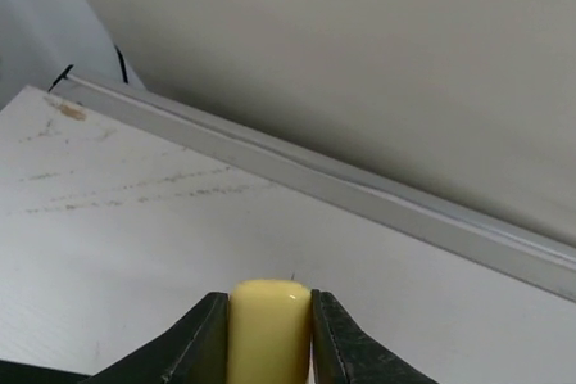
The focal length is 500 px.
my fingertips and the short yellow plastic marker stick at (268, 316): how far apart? That's about 1.7 centimeters.
